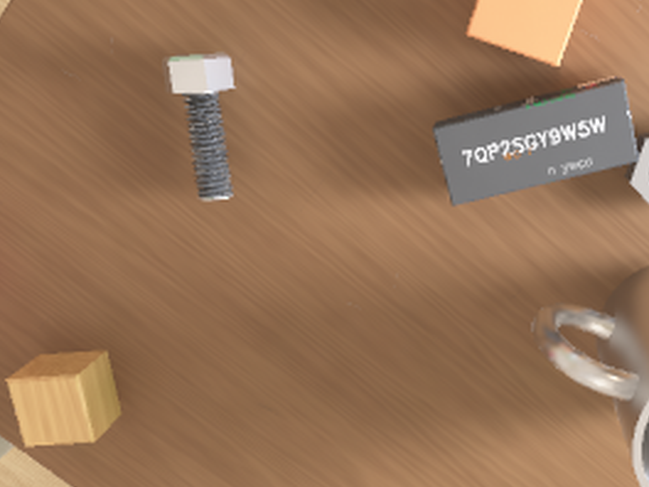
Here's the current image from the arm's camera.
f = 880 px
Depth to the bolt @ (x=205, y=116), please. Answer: Roughly 381 mm.
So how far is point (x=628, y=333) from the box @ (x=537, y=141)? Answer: Roughly 85 mm.
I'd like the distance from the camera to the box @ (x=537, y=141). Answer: Roughly 351 mm.
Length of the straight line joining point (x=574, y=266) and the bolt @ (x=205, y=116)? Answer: Roughly 171 mm.
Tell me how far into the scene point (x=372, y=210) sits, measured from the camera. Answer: Roughly 397 mm.
